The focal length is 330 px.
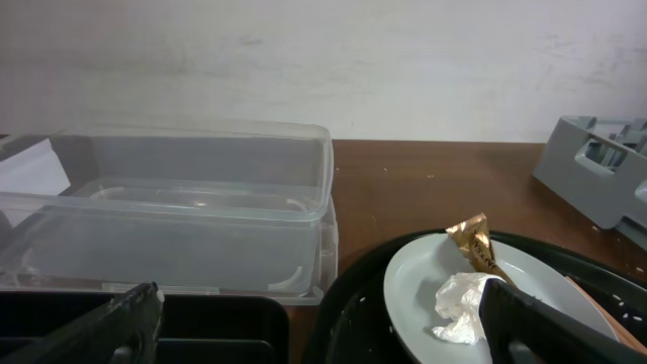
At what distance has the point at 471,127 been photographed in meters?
0.652

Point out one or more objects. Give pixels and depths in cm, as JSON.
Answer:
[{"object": "plate", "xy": [414, 294], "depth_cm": 30.8}]

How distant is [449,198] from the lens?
1.560ft

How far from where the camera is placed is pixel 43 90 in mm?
533

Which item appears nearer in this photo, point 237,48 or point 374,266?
point 374,266

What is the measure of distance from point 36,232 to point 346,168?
0.388 m

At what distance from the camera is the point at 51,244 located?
0.269 m

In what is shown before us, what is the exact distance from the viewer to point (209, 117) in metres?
0.586

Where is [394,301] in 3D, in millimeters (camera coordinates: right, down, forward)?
(63, 106, 293)

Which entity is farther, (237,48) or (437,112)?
(437,112)

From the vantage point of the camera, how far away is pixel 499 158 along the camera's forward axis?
2.004 feet

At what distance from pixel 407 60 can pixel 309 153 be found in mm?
289

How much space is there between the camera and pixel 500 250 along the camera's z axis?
345mm

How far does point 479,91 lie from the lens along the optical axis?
0.618 meters

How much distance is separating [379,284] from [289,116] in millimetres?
377

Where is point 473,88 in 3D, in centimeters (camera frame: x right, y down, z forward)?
(28.0, -17.7, 61.3)

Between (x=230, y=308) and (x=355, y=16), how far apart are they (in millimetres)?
479

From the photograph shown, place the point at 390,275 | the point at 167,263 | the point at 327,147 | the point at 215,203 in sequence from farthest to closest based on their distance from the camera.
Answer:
the point at 215,203 → the point at 327,147 → the point at 390,275 → the point at 167,263
